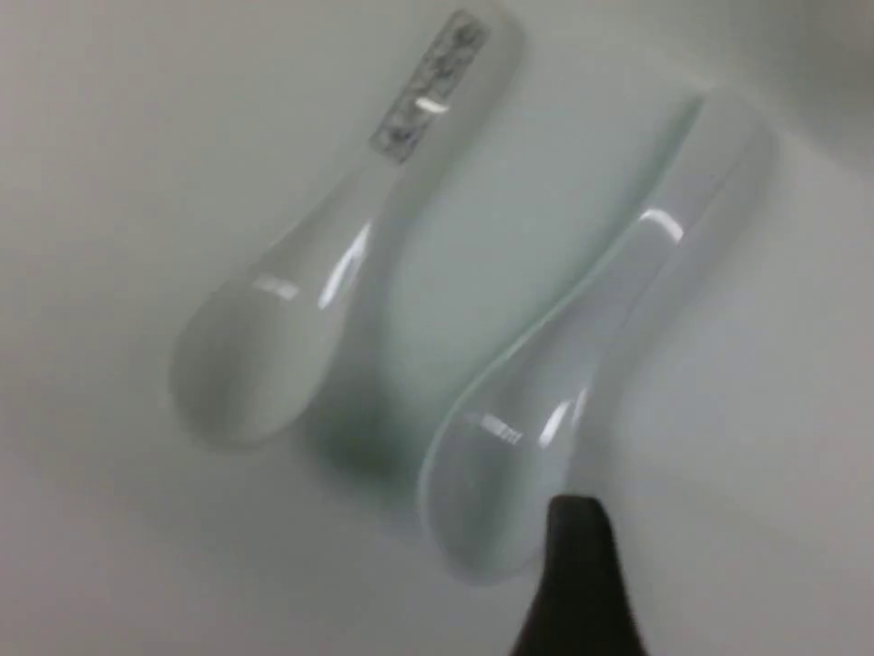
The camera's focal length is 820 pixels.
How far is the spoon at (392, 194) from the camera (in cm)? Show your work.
True size ≈ 14.0 cm
Endpoints: (190, 432), (511, 57)
Size in pixels = √((511 - 190)² + (432 - 57)²) = 494 px
Depth = focal length · true size / size in pixels = 820 · 14.0 / 494 = 23.2 cm
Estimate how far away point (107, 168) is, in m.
0.23
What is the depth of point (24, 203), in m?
0.22
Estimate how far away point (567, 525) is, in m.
0.10
